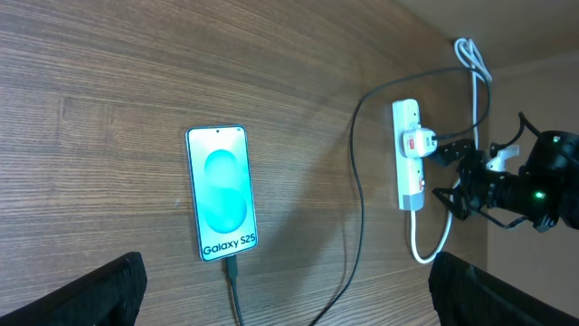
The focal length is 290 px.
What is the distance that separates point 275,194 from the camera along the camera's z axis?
386 millimetres

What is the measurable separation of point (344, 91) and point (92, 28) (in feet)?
1.102

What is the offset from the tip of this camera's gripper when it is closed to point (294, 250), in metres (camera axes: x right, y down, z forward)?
(0.007, 0.085, 0.308)

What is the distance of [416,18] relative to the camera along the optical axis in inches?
24.01

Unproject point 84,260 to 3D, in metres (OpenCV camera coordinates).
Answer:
(-0.184, 0.086, 0.259)

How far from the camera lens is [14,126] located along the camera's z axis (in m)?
0.234

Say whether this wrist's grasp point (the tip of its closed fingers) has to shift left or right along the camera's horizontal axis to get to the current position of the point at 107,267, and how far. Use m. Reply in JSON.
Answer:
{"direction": "left", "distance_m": 0.048}

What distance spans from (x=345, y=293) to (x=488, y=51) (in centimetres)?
71.8

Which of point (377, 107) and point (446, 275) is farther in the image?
point (377, 107)

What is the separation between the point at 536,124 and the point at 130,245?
93.1 centimetres

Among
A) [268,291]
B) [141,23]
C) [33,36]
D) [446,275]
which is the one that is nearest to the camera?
[446,275]

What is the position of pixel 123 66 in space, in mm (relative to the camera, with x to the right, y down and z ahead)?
(-162, -94, 282)

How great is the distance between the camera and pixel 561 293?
0.689 m

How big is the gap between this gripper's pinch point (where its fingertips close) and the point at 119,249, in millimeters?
246

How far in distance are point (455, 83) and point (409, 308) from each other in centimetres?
52.9

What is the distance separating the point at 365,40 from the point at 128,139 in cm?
40.7

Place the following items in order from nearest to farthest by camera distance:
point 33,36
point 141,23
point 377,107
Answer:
1. point 33,36
2. point 141,23
3. point 377,107

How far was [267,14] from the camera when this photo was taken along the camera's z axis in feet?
1.259

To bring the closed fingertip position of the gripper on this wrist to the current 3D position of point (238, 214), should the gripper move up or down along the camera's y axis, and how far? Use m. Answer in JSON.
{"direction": "down", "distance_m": 0.025}

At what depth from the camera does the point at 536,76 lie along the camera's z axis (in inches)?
29.62

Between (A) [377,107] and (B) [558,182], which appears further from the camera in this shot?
(A) [377,107]

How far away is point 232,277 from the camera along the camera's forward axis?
33.9 centimetres

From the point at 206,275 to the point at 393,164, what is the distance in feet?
1.260

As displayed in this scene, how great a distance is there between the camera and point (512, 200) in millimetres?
434

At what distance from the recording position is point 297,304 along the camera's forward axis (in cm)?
40.4

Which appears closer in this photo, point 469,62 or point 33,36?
point 33,36

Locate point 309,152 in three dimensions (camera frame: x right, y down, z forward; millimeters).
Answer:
(28, -16, 422)
